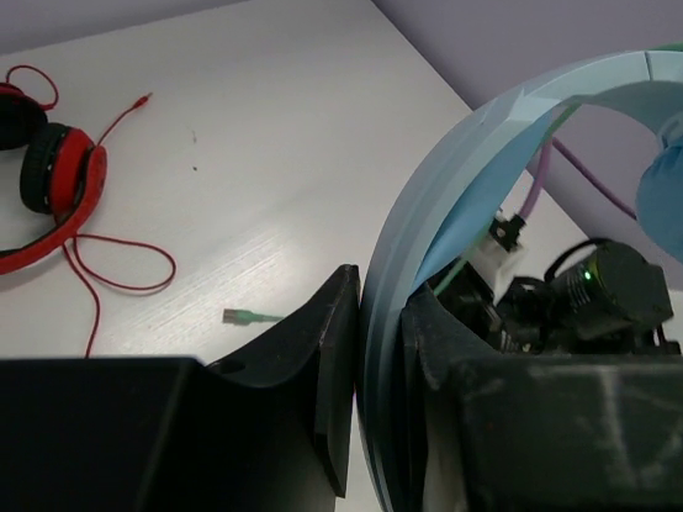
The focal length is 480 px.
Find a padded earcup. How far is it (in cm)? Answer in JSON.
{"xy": [42, 148], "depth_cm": 43.2}
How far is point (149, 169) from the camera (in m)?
0.555
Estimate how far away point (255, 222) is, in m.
0.580
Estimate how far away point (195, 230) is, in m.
0.544
